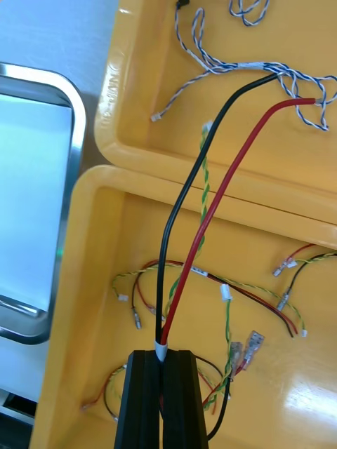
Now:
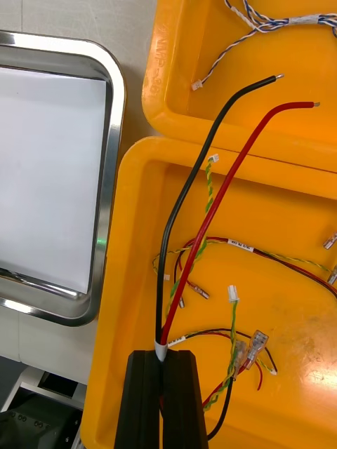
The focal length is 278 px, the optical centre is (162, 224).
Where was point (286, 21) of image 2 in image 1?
[236, 65]
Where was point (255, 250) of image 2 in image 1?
[209, 275]
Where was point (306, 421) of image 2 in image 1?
[259, 447]
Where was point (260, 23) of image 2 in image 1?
[213, 65]
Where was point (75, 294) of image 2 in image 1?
[35, 311]
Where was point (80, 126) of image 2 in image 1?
[46, 149]
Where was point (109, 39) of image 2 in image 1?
[77, 70]
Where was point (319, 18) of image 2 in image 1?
[264, 65]
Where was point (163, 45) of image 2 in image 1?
[114, 83]
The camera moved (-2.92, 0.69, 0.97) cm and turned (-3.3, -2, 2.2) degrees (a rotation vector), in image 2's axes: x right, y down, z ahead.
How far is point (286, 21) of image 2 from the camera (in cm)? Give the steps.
In image 1: (236, 65)
Lens distortion: too large to triangulate
Depth by eye ≈ 19.8 cm
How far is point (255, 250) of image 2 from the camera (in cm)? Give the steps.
In image 1: (209, 275)
Lens distortion: small
Corrected for the turn = (209, 275) rotated by (3.3, 2, -2.2) degrees = (220, 257)
Disparity in x = 220 - 255 = -35 px
Pixels from centre = 220 - 162 = 58 px
Depth = (focal length * move right - pixels from centre * move ahead) / disparity = (278 * (-2.92) - 58 * 0.97) / (-35) = (-811.76 - 56.26) / (-35) = -868.02 / (-35) = 24.8 cm
